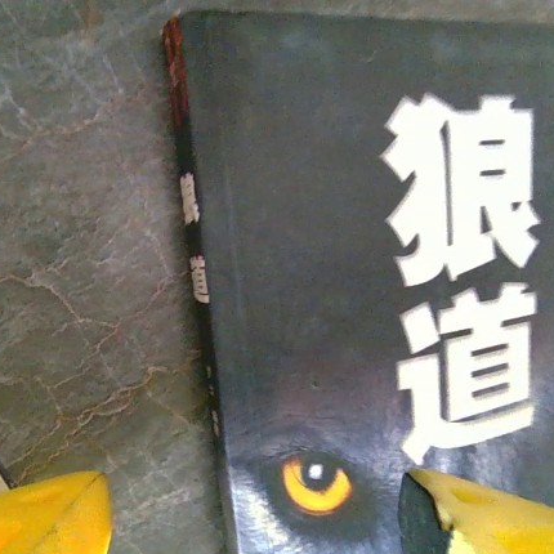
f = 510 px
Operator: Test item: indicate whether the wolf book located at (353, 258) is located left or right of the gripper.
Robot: right
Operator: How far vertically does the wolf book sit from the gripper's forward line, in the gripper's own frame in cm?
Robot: up by 3.0 centimetres
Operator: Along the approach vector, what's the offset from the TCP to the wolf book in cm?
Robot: 4.6 centimetres
